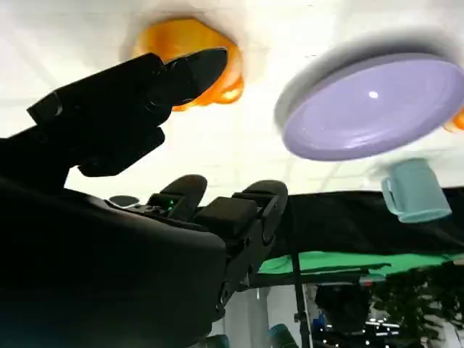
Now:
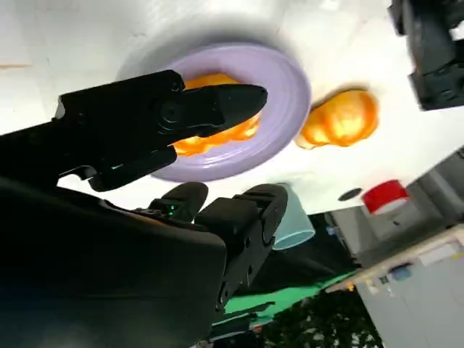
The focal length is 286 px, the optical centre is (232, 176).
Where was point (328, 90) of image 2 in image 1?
out of view
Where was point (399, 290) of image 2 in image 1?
out of view
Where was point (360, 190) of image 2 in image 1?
out of view
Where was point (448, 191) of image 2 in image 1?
out of view
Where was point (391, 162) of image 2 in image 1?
out of view
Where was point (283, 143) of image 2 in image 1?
[428, 129]
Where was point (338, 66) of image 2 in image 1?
out of view
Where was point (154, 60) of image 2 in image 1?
[316, 73]
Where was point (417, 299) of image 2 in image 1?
out of view
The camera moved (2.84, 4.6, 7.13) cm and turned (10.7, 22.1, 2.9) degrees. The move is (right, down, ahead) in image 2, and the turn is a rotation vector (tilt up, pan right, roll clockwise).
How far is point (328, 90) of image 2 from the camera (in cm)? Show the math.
Match in image 1: out of view, so can't triangulate
Estimated depth ≈ 32.3 cm
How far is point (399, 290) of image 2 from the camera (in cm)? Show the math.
Match in image 1: out of view, so can't triangulate
Estimated depth ≈ 211.2 cm
